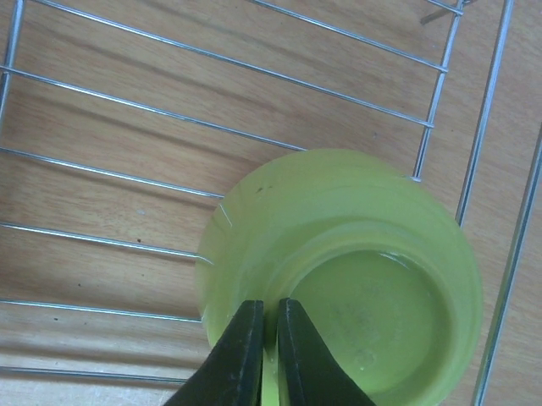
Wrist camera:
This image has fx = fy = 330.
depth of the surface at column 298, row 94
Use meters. about 0.18 m
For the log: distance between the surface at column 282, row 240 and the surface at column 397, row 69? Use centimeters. about 15 cm
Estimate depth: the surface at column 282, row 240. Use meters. about 0.10 m
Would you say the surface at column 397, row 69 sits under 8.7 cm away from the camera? nope
